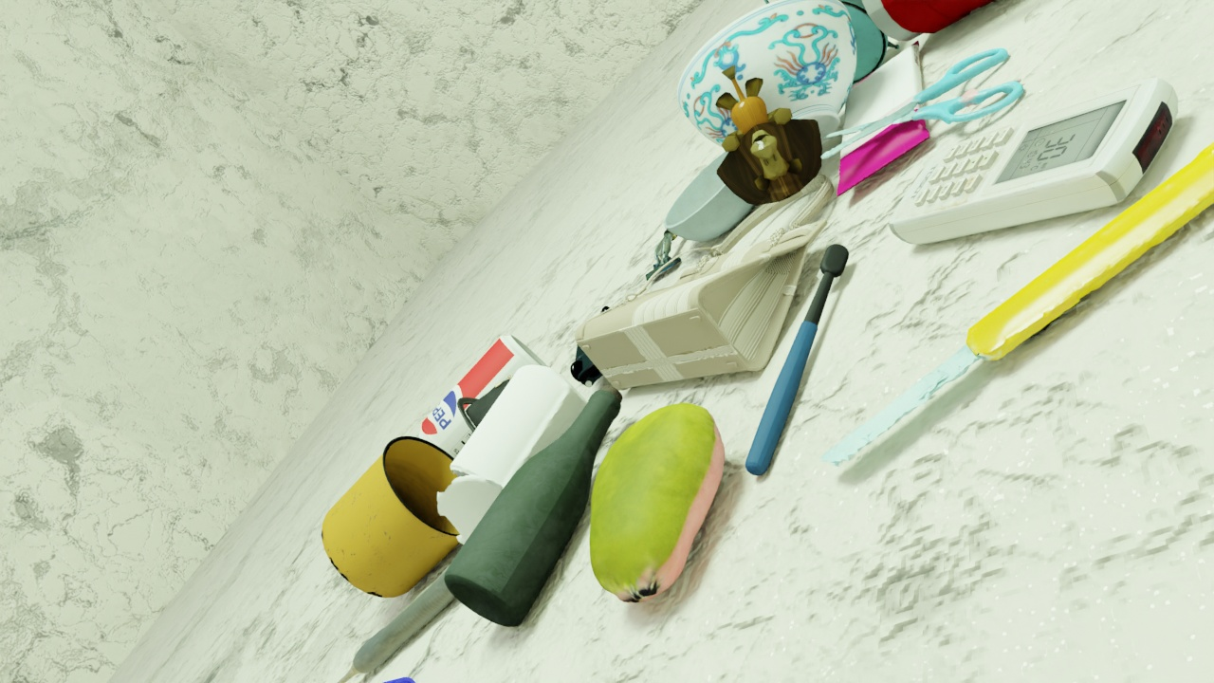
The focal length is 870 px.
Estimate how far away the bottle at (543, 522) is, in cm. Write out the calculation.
Edges: (605, 389), (475, 613)
True size across the line of sight ≈ 16.9 cm
Size in pixels = √((605 − 475)² + (613 − 389)²) = 259 px
Depth = focal length × true size / size in pixels = 870 × 16.9 / 259 = 56.8 cm
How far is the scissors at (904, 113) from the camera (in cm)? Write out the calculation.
Edges: (827, 136), (1007, 59)
True size across the line of sight ≈ 12.8 cm
Size in pixels = √((1007 − 827)² + (136 − 59)²) = 196 px
Depth = focal length × true size / size in pixels = 870 × 12.8 / 196 = 56.8 cm
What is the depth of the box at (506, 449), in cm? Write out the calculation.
Edges: (563, 377), (438, 514)
True size across the line of sight ≈ 13.3 cm
Size in pixels = √((563 − 438)² + (514 − 377)²) = 185 px
Depth = focal length × true size / size in pixels = 870 × 13.3 / 185 = 62.5 cm
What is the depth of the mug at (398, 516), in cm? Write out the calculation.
Edges: (451, 457), (344, 579)
True size across the line of sight ≈ 13.6 cm
Size in pixels = √((451 − 344)² + (579 − 457)²) = 162 px
Depth = focal length × true size / size in pixels = 870 × 13.6 / 162 = 73.0 cm
